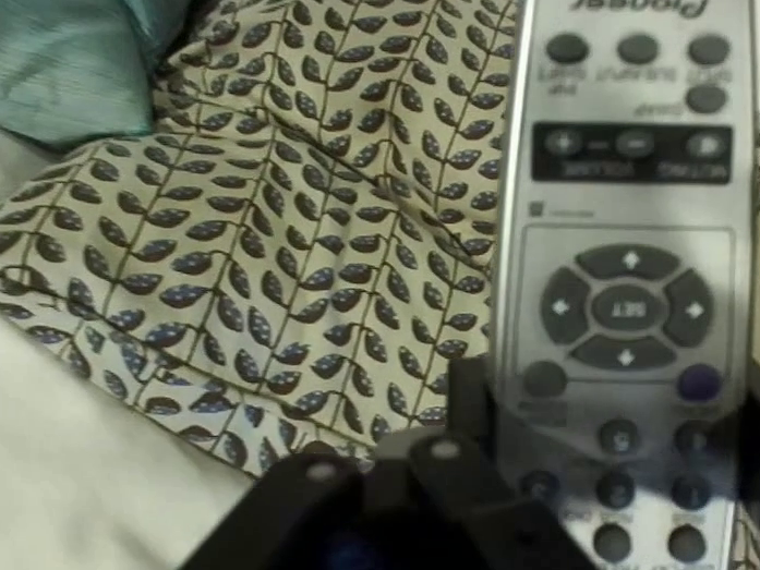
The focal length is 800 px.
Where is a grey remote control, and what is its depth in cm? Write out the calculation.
Location: (634, 204)
Opposite edges: (498, 248), (751, 259)
Size in the image = sqrt((751 - 498)^2 + (259 - 248)^2) = 253 px
Actual size: about 4.5 cm
Distance = focal length * actual size / size in the image = 800 * 4.5 / 253 = 14.2 cm
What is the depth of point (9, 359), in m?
0.383
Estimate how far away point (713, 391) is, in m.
0.145
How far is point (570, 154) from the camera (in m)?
0.147
